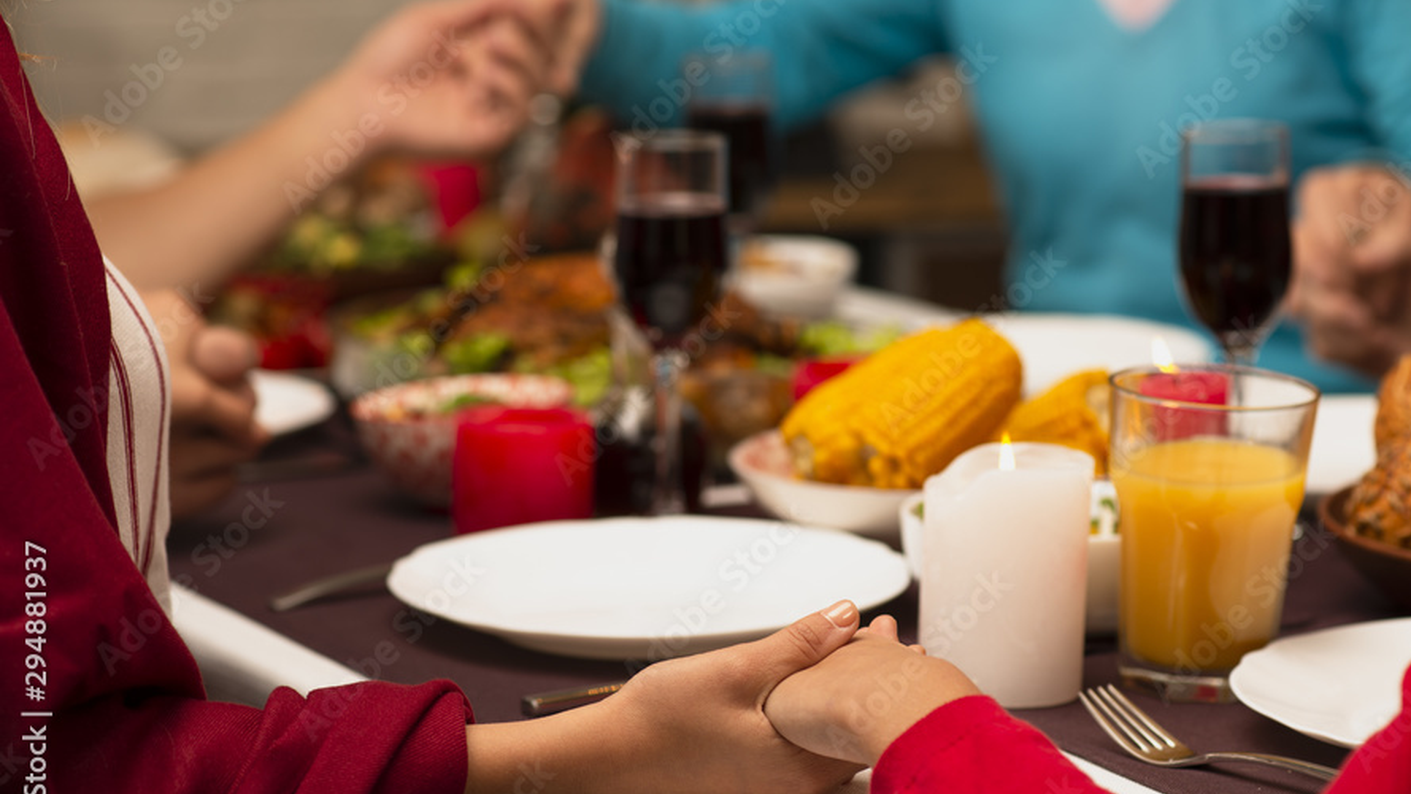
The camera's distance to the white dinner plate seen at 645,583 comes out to 114.9 centimetres.
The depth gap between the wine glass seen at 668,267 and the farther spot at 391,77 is 40.8 centimetres.
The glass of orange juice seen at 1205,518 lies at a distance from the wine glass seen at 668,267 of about 35.1 centimetres.
